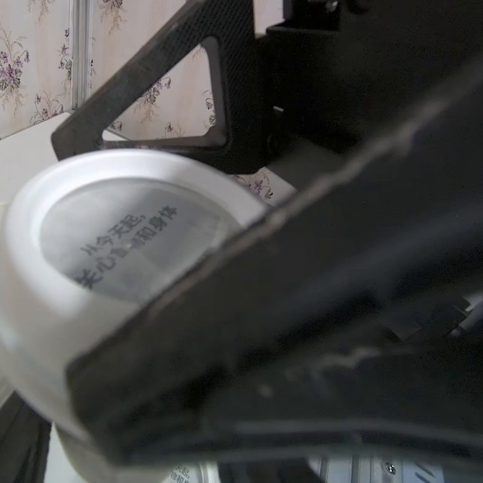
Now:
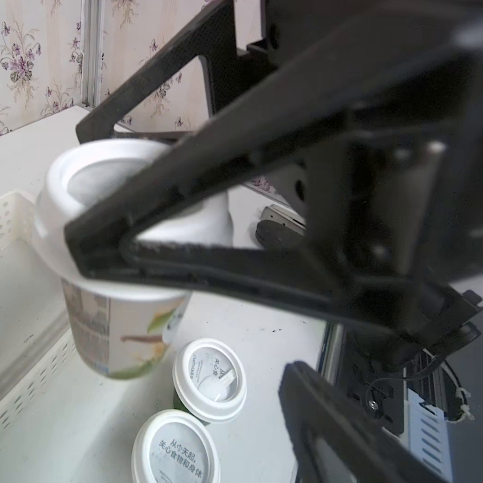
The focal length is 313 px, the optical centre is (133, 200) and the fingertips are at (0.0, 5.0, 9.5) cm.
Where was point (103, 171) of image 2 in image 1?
[92, 198]
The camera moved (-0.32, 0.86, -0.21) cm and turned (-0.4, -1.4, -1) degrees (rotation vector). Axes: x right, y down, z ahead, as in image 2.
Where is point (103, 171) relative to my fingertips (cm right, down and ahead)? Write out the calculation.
Match in image 1: (92, 198)
Lens distortion: small
Without the rotation = (92, 198) rotated by (0.4, 1.4, 1) degrees = (100, 195)
Shift in y = 195 - 171 = 24 px
Pixels from centre = 195 - 200 = -5 px
Depth = (focal length * move down - pixels from centre * move ahead) / shift = (313 * 0.86 - (-5) * (-0.21)) / 24 = (269.18 - 1.05) / 24 = 268.13 / 24 = 11.2 cm
Right of the camera = (x - centre x) * depth / focal length = (103 - 133) * 11.2 / 313 = -1.1 cm
Down from the camera = (y - centre y) * depth / focal length = (171 - 200) * 11.2 / 313 = -1.0 cm
From the fingertips = (right, down, depth) - fingertips = (-1.1, -1.0, 11.2) - (0.0, 5.0, 9.5) = (-1.1, -6.0, 1.7) cm
Between the fingers? no
